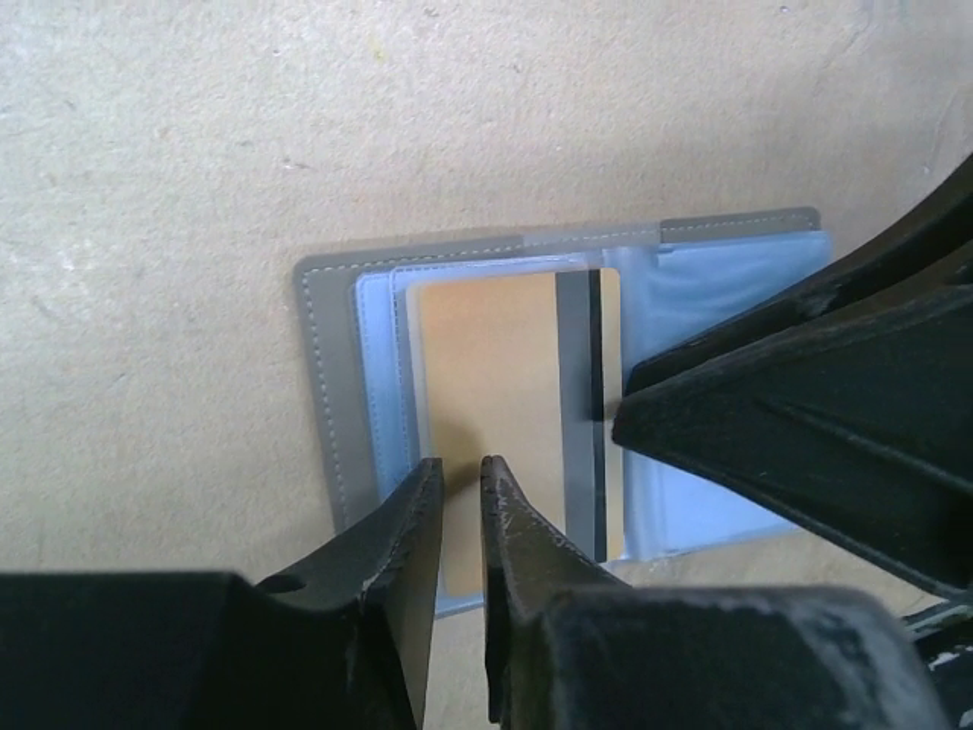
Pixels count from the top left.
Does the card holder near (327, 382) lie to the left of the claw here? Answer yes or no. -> Yes.
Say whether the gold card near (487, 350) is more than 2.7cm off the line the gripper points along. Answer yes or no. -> No.
